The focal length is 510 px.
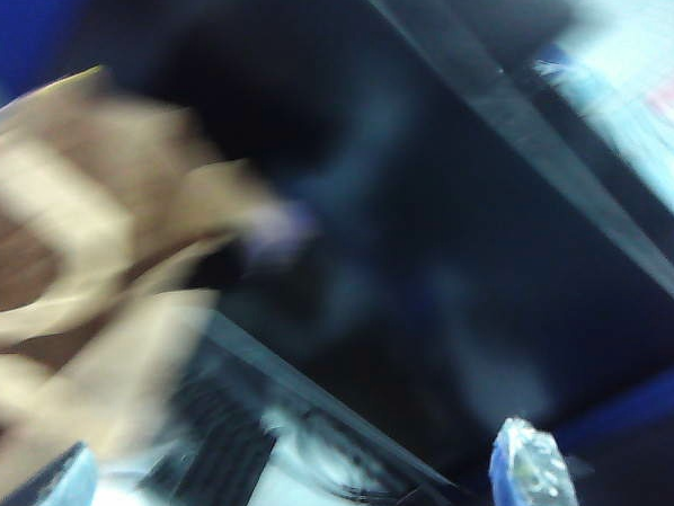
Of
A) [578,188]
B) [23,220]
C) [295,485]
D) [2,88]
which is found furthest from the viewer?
[2,88]

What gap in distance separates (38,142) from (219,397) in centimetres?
40.6

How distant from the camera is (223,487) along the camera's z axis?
1.886ft

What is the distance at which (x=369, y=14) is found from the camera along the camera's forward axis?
361mm

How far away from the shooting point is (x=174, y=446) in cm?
56.6

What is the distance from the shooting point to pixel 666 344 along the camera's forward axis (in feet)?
1.588

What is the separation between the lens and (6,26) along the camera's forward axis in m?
0.630

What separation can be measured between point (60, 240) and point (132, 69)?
0.175 metres

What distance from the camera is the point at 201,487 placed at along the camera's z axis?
1.841ft

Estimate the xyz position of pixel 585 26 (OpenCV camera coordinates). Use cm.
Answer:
(27.9, -25.4, 57.3)

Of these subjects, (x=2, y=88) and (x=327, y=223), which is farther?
(x=2, y=88)

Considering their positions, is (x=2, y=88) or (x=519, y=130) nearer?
(x=519, y=130)

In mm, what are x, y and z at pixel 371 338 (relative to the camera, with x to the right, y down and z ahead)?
(36, 91, 542)

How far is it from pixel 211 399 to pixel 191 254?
31.2cm

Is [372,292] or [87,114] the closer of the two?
[87,114]

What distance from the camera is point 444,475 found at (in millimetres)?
645

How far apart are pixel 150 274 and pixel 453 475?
0.477 meters

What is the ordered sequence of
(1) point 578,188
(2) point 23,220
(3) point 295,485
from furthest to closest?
(1) point 578,188, (2) point 23,220, (3) point 295,485

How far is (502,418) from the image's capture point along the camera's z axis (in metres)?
0.578

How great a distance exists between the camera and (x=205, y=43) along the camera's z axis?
1.283ft

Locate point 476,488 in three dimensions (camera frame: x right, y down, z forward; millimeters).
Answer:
(163, 276, 606)

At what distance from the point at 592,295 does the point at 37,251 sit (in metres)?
0.445

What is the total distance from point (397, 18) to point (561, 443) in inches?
18.03
